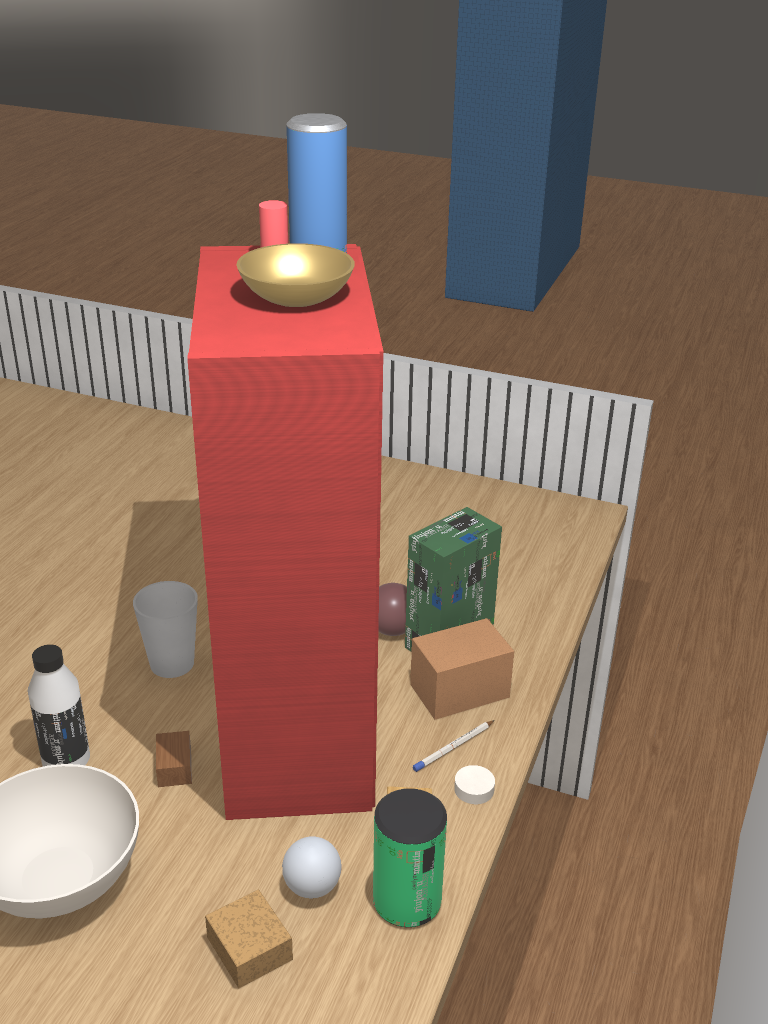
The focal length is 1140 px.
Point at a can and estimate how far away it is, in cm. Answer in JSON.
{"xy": [317, 180], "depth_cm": 100.7}
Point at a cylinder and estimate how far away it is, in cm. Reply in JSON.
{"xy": [273, 223], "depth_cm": 104.4}
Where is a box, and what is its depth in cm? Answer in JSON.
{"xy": [452, 573], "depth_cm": 131.7}
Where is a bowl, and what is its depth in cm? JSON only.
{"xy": [63, 838], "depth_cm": 114.7}
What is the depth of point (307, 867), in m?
1.07
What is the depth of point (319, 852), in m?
1.08
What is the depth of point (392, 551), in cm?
159.6
